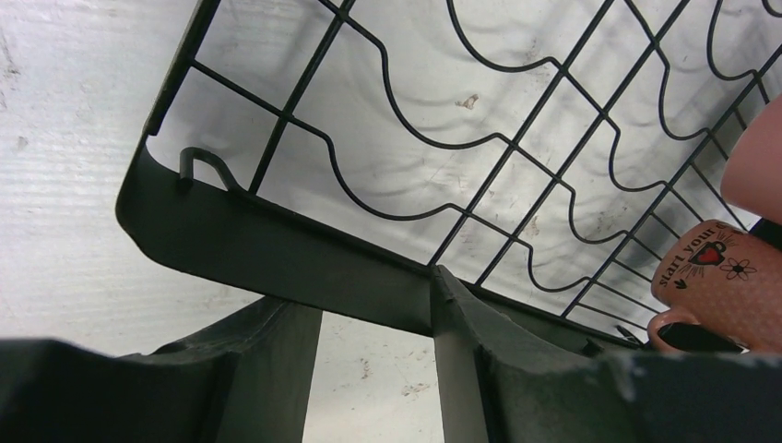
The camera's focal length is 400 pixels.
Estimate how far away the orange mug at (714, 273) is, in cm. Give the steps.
Actual size: about 7.1 cm
Edge pixels: (714, 333), (715, 221)
Size in pixels = sqrt((715 - 714)^2 + (333 - 221)^2) = 112 px
Distance = focal length * actual size / size in pixels = 400 * 7.1 / 112 = 25.4 cm
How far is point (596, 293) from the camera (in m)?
0.310
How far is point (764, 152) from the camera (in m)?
0.220
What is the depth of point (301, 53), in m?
0.143
